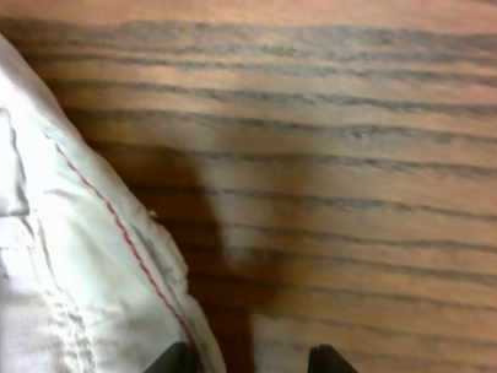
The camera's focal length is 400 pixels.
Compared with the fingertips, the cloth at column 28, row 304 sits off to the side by 6.2 centimetres left.
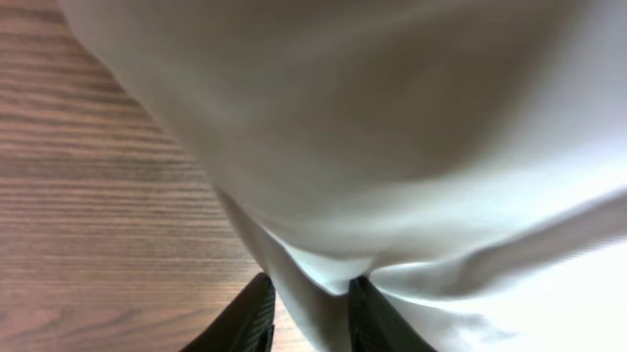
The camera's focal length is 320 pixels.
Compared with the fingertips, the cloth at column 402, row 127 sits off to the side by 2.5 centimetres right.
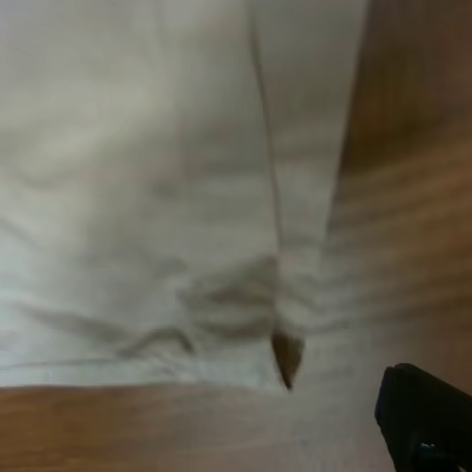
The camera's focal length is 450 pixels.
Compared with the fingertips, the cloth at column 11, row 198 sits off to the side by 6.0 centimetres left.
